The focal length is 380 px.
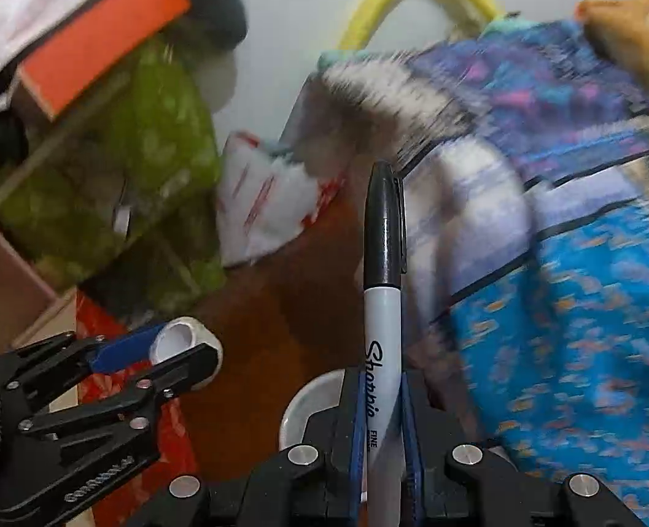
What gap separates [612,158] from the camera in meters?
0.265

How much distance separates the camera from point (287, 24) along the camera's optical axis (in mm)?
875

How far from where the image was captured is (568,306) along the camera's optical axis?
0.694 feet

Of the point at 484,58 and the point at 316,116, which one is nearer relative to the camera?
the point at 484,58

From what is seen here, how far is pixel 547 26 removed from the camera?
0.465 m

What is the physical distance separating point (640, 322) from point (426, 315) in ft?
0.592

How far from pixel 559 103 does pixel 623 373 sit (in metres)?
0.250

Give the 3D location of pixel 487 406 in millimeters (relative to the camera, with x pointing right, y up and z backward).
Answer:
(120, -107, -250)

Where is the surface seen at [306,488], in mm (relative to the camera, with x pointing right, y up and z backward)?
(-5, -46, -69)

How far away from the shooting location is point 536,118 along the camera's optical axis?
287 mm

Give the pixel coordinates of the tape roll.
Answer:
(184, 340)

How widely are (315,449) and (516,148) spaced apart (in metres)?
0.296

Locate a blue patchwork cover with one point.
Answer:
(602,325)

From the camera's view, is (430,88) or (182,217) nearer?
(430,88)

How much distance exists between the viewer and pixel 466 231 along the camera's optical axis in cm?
27.0

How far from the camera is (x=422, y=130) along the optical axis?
0.293 metres

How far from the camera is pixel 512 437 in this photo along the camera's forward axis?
22.8 centimetres

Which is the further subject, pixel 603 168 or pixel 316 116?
pixel 316 116

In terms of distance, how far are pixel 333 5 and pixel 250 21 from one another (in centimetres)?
22.6

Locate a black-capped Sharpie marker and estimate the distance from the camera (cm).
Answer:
(384, 312), 11.6 cm
